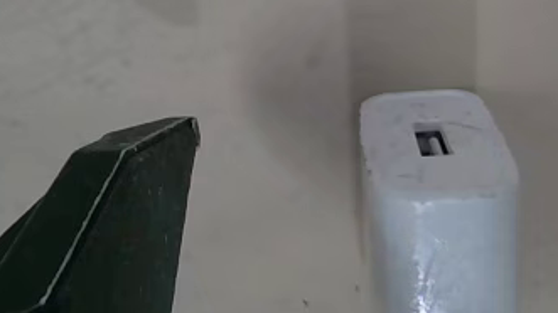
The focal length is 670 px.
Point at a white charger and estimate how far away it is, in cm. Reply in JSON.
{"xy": [440, 169], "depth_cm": 10.6}
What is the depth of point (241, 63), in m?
0.13
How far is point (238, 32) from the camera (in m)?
0.13
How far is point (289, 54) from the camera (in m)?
0.13
